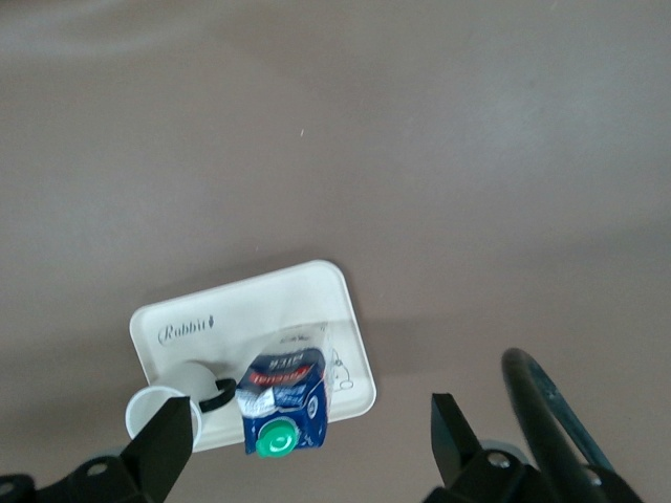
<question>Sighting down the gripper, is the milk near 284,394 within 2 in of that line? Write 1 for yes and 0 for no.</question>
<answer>0</answer>
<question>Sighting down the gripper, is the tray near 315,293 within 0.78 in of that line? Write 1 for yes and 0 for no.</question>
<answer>0</answer>
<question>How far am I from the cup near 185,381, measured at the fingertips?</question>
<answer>approx 15.9 in</answer>
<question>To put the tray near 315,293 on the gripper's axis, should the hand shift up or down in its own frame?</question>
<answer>Move the gripper down.</answer>
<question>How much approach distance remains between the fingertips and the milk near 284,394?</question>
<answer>7.2 in more.</answer>
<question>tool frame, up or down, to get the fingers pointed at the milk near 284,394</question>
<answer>It's down in the gripper's frame.</answer>
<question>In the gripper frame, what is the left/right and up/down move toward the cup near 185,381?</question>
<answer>It's 7.0 in to the left and 5.6 in down.</answer>
